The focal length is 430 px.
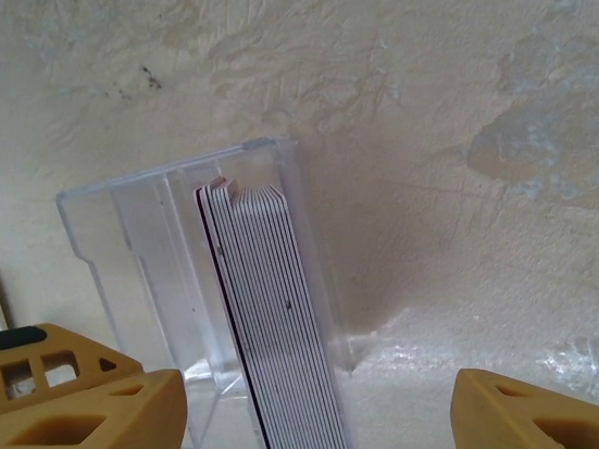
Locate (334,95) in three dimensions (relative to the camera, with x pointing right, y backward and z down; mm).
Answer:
(13, -158, -47)

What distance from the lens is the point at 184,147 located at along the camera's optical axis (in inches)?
7.33

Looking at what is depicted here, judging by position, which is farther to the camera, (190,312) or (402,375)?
(190,312)

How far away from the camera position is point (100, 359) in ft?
0.49

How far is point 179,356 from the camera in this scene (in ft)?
0.71

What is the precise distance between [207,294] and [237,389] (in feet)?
0.17

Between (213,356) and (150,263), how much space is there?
5.4cm

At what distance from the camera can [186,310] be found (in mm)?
208

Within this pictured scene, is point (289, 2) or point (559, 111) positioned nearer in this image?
point (559, 111)

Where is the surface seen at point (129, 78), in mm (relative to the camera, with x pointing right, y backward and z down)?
(-73, -188, -63)

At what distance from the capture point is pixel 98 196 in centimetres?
21.1

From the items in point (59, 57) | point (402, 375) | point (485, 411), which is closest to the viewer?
point (485, 411)

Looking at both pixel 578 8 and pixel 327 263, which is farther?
pixel 327 263

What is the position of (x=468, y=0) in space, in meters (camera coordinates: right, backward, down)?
(0.054, -0.135, -0.071)

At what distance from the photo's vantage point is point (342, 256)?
0.17 meters

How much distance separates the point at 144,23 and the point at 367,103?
100mm

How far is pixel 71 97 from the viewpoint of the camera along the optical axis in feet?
0.66

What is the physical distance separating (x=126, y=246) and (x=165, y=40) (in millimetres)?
97

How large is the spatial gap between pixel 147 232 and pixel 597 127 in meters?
0.18

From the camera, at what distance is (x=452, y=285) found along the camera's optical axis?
0.16m

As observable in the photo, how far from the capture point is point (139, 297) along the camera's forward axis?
218 millimetres

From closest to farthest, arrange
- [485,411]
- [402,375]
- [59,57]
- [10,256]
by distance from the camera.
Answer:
1. [485,411]
2. [402,375]
3. [59,57]
4. [10,256]

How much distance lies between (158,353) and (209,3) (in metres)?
0.17
